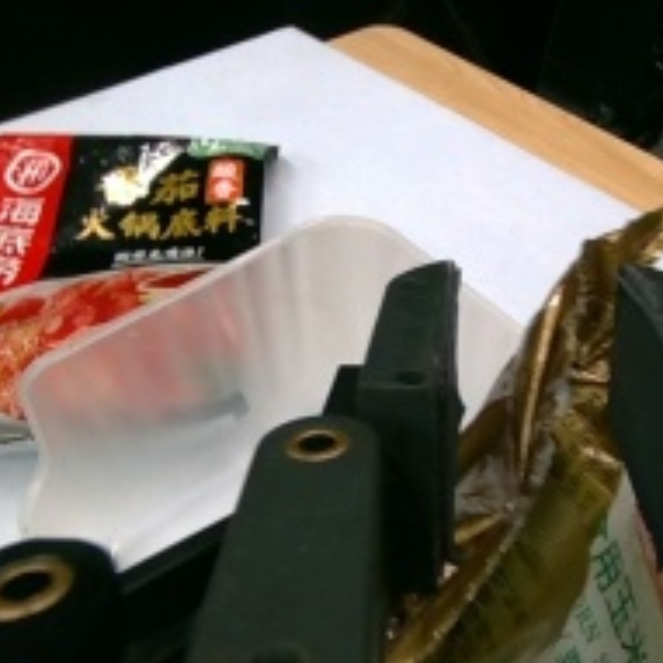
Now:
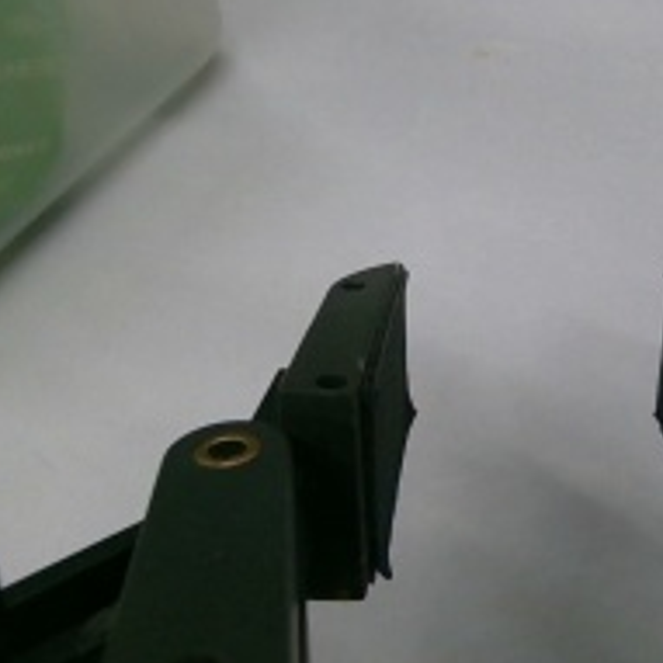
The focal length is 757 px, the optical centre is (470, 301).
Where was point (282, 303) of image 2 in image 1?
out of view
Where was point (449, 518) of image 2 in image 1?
out of view
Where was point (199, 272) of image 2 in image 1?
out of view
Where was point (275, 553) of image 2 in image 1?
on the gripper
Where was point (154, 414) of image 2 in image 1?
out of view
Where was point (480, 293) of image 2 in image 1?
out of view
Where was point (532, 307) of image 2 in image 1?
out of view
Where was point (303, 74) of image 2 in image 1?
out of view
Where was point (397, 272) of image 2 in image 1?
on the gripper
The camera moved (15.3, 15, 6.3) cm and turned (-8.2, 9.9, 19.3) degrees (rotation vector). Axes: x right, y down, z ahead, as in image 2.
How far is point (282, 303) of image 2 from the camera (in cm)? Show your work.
In image 1: out of view, so can't triangulate
Estimated depth ≈ 14.8 cm
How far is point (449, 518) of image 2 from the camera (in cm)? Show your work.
In image 1: out of view, so can't triangulate
Estimated depth ≈ 12.0 cm
